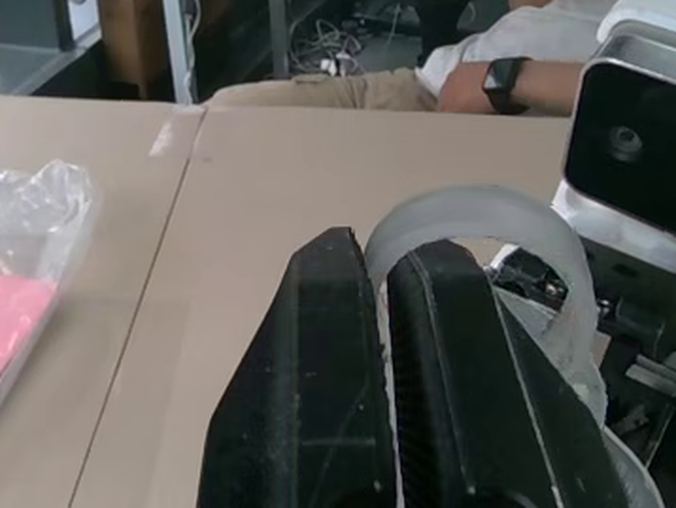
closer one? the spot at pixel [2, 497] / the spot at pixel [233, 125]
The spot at pixel [2, 497] is the nearer one.
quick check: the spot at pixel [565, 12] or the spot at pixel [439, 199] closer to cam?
The closer one is the spot at pixel [439, 199].
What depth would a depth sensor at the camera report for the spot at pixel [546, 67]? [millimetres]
About 860 mm.
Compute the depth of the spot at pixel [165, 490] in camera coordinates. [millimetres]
Looks like 345 mm.
